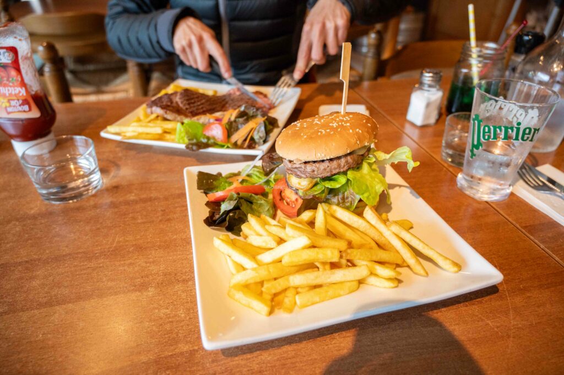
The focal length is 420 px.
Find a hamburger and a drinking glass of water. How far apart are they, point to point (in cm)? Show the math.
Hamburger: at (330, 163), depth ~ 41.0 cm
Drinking glass of water: at (502, 134), depth ~ 42.4 cm
Difference across the image ~ 17.7 cm
Depth difference = 42.4 - 41.0 = 1.4 cm
Straight-line distance = sqrt(difference across the image**2 + depth difference**2) = sqrt(17.7**2 + 1.4**2) = 17.8 cm
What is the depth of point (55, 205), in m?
0.451
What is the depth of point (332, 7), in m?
0.684
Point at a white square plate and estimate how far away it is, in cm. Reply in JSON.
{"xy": [333, 311], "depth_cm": 31.9}
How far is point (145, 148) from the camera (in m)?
0.568
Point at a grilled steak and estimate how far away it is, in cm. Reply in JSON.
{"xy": [201, 104], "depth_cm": 62.1}
